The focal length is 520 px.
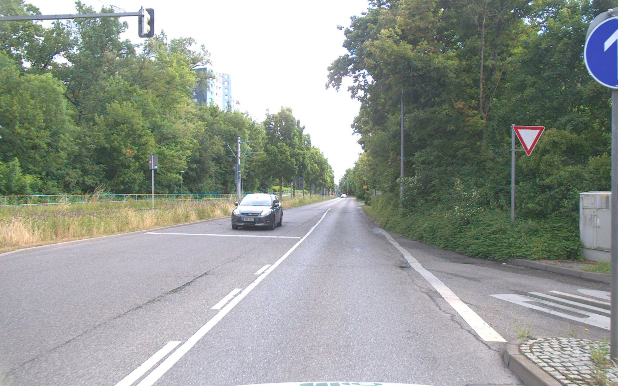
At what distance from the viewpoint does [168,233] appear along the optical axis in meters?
20.6

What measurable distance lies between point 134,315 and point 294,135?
52836mm

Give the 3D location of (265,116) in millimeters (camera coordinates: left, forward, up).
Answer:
(5533, 58775, 7879)

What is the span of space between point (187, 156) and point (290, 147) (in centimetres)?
1355

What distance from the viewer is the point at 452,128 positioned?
18880 mm

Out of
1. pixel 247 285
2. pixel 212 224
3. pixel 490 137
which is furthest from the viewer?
pixel 212 224

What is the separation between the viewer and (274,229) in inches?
861

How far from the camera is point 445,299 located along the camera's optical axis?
795 centimetres

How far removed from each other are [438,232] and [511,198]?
8.37ft

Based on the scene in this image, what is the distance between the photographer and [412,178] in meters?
20.4

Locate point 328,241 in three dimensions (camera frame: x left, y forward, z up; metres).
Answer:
(-0.47, 17.47, -1.66)

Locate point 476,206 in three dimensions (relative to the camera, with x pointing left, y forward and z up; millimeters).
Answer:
(-4779, 15305, -469)

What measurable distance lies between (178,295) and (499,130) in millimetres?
11562

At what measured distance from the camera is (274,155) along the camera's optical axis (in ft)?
185

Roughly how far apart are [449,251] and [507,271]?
4043 mm

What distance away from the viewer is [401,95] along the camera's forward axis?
24.0m

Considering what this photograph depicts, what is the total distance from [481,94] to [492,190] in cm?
609

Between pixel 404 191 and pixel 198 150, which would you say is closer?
pixel 404 191

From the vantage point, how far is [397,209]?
81.1 ft

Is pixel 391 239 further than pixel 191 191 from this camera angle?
No

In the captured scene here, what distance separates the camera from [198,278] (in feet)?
31.2

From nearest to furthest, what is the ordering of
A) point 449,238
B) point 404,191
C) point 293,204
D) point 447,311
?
point 447,311, point 449,238, point 404,191, point 293,204

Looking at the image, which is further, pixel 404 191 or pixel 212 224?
pixel 212 224
